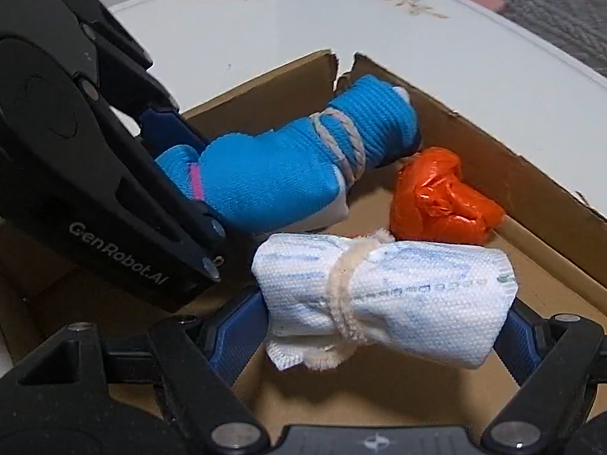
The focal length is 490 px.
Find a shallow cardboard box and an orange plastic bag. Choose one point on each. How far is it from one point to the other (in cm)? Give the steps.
Shallow cardboard box: pixel (574, 263), depth ≈ 22.1 cm
Orange plastic bag: pixel (433, 205), depth ≈ 22.0 cm
Offset in the image plane ≈ 7.6 cm
Depth offset = 22.1 - 22.0 = 0.1 cm
Straight-line distance = sqrt(offset in the image plane^2 + depth offset^2) = sqrt(7.6^2 + 0.1^2) = 7.6 cm
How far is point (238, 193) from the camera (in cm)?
17.9
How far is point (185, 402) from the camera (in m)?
0.07
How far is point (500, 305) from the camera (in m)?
0.11
